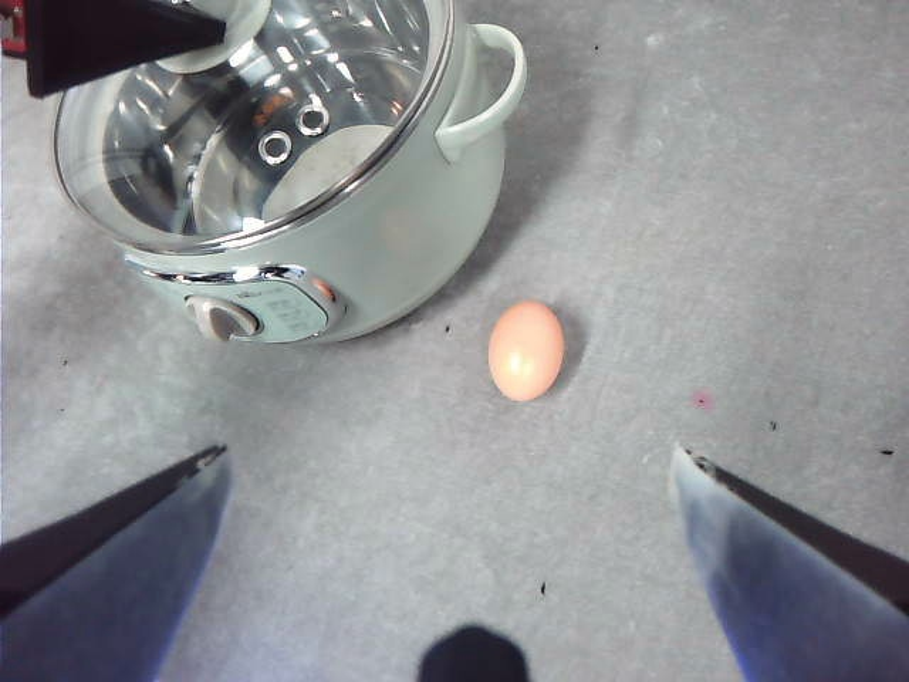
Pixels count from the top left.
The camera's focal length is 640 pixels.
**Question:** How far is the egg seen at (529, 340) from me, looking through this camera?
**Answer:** 35.3 cm.

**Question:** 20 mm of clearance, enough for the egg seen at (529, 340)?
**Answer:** No.

